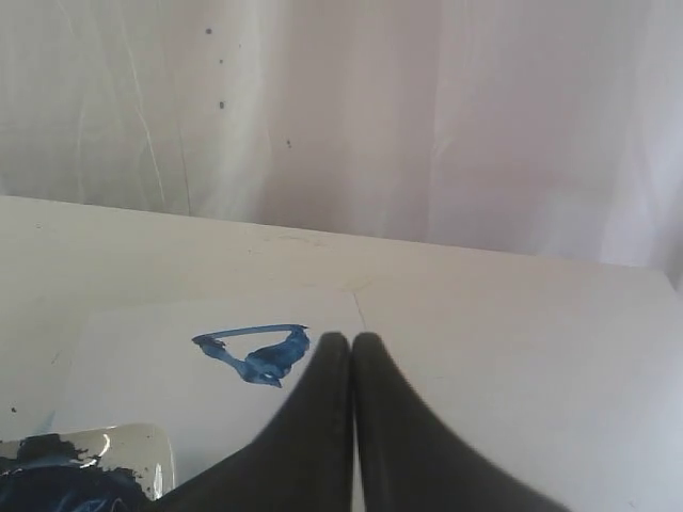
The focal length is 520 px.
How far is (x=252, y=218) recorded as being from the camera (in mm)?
846

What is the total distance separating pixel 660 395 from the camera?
0.487 m

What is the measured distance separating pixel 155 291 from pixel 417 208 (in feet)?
1.270

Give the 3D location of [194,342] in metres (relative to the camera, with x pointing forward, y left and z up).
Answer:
(0.549, 0.152, -0.114)

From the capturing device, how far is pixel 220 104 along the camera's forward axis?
0.771 m

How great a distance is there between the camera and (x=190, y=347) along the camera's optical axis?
0.544 metres

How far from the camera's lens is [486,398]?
1.591 feet

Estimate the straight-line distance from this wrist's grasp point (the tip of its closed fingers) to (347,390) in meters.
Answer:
0.026

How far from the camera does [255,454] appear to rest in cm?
7.4

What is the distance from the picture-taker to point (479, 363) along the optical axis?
0.523 meters

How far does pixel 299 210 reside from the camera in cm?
82.1

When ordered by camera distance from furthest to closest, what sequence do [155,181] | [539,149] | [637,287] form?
[155,181], [539,149], [637,287]

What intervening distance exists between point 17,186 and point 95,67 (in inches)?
12.20

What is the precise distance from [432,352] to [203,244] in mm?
345

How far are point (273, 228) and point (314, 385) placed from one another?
65.8 centimetres

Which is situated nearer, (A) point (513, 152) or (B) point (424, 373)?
(B) point (424, 373)

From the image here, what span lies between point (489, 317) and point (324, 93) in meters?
0.368

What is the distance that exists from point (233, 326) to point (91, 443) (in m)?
0.178

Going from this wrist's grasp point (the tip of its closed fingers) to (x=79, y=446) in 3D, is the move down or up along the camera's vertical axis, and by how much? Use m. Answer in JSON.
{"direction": "down", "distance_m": 0.138}

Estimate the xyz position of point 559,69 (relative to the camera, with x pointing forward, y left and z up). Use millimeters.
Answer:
(646, -266, 199)

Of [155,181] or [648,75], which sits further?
[155,181]

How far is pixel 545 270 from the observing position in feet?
2.154

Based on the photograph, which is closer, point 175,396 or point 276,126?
point 175,396

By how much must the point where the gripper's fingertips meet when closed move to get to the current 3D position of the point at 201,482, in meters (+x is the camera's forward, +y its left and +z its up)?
(0.257, 0.101, -0.144)

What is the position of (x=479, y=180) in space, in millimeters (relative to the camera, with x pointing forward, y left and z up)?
(742, -196, 74)

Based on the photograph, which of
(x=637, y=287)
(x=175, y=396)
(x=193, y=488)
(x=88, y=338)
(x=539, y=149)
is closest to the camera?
(x=193, y=488)

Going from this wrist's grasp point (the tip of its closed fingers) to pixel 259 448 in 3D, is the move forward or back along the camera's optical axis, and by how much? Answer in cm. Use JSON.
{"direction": "back", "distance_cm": 4.4}
